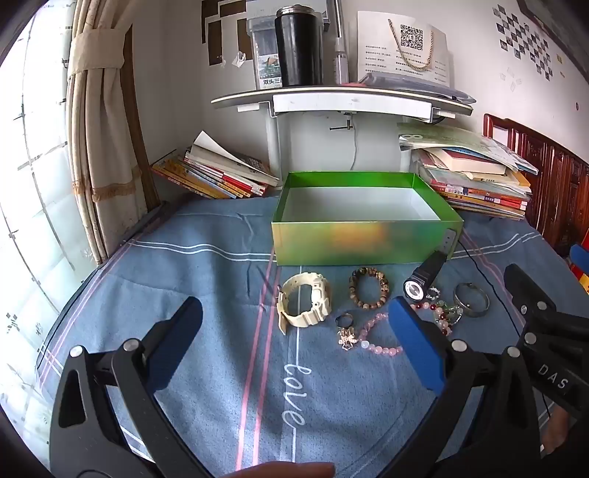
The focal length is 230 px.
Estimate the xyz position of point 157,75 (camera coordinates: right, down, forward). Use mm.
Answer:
(-378, -437, 427)

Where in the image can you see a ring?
[344,321]

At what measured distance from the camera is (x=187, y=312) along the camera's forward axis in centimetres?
8.7

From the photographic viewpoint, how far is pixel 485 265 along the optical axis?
0.270 meters

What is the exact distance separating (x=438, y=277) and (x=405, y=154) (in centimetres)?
36.3

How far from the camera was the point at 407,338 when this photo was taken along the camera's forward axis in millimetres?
83

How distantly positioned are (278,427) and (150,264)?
1.083 feet

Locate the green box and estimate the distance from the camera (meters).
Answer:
(366, 239), 0.283 meters

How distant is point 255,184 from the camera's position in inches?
19.94

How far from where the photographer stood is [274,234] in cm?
29.2

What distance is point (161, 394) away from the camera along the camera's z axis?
0.511 feet

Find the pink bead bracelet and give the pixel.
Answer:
(376, 336)

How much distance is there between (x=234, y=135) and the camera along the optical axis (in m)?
0.583

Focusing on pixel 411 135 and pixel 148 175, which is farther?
pixel 148 175

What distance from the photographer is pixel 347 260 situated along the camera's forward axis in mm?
306

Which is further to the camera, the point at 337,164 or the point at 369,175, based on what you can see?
the point at 337,164

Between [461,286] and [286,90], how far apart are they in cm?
37.8

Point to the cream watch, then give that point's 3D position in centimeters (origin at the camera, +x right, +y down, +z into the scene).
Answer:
[304, 300], at (1.2, 8.1, 26.7)

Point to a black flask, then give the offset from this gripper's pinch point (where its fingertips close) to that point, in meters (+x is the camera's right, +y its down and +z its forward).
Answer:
[298,48], offset (0.007, -0.328, 0.140)

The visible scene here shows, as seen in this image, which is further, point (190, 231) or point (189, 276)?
point (190, 231)

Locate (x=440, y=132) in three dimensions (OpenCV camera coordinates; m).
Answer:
(0.306, -0.211, 0.366)

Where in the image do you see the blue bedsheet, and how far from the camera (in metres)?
(206, 279), 0.297 metres

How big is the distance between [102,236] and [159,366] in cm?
43.7
